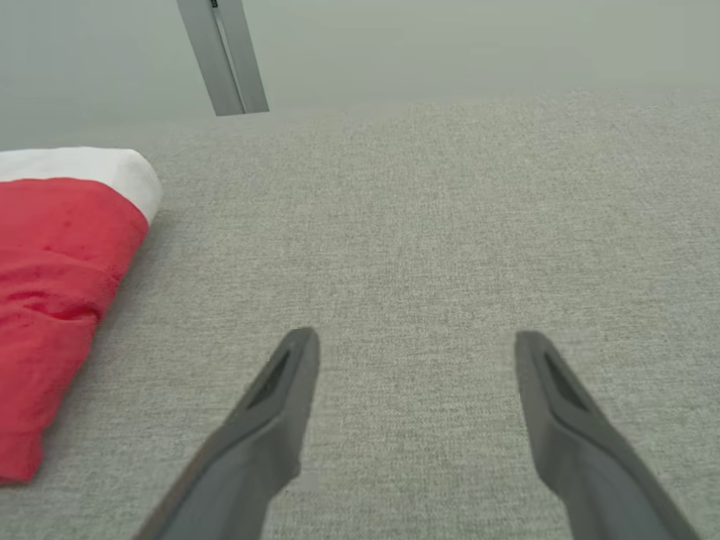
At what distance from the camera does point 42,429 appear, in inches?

6.7 in

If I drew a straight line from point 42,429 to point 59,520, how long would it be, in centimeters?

3.2 cm

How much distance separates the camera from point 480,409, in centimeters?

16.3 cm

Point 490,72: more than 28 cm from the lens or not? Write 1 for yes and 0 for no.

1

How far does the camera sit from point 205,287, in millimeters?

227 mm

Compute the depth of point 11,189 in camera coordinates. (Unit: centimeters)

23.1 cm

